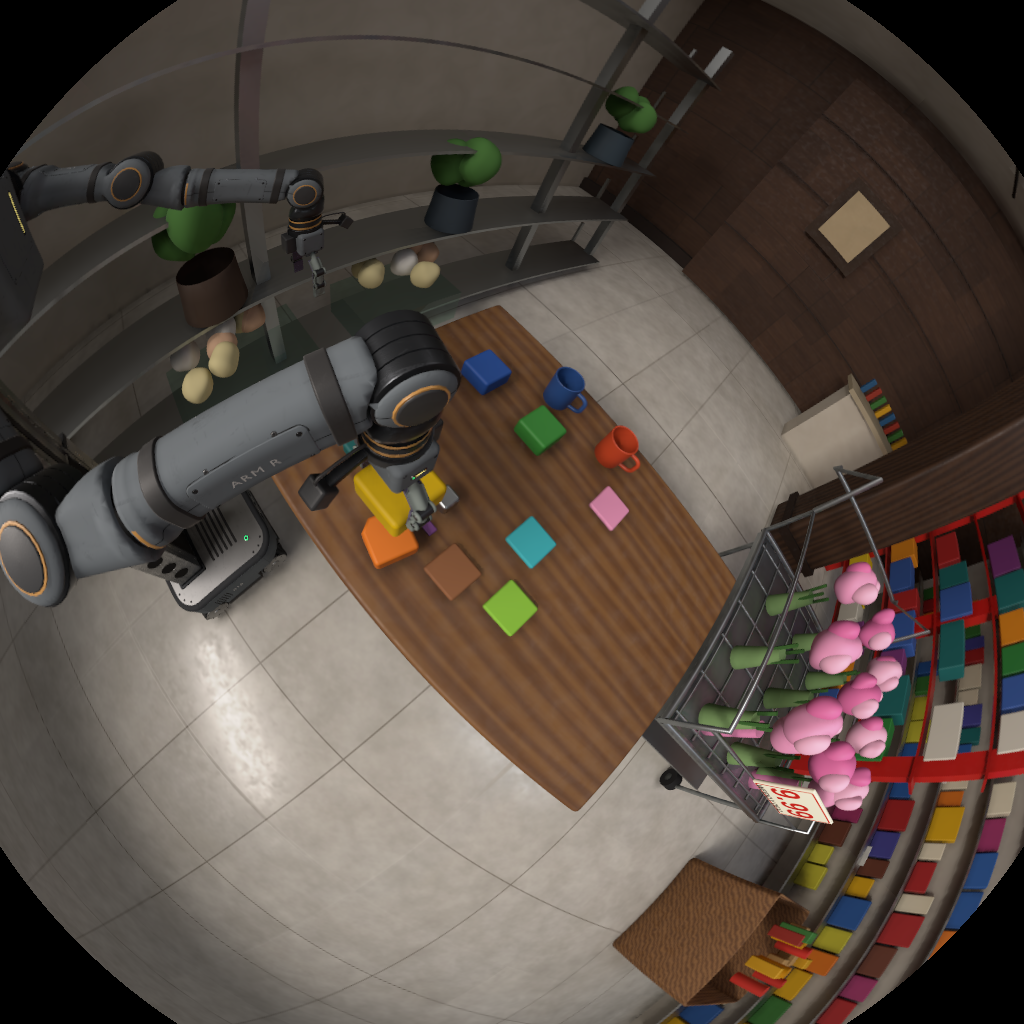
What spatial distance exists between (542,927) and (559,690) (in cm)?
177.8

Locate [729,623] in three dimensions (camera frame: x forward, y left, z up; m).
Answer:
(1.132, -0.786, -0.403)

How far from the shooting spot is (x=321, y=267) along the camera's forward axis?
52.9 centimetres

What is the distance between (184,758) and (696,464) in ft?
10.633

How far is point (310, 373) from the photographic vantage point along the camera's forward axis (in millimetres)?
182

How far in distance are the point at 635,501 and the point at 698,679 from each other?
65.4 centimetres

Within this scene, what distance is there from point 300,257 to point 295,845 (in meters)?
1.996

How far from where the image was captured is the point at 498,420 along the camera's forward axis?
85.6 centimetres

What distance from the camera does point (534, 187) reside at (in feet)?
10.148

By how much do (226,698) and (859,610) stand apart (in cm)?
386.6

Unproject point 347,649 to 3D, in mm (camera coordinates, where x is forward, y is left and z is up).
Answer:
(1269, 640, -535)

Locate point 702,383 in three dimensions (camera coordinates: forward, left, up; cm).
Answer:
(262.4, -156.4, 105.5)

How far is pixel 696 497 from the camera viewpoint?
84.50 inches

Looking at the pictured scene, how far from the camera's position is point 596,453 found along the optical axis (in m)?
0.909

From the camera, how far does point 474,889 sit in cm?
103.1

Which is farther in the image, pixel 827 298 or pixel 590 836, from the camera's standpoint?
pixel 827 298

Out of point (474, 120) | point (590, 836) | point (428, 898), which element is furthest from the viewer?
point (474, 120)

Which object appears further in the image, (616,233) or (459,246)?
(616,233)

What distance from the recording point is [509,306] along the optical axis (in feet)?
7.056

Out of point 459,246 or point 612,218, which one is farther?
point 459,246

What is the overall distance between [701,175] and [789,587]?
14.493 ft

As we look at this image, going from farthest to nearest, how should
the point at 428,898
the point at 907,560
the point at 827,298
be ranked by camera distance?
the point at 827,298, the point at 907,560, the point at 428,898

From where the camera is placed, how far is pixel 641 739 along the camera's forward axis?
5.003ft
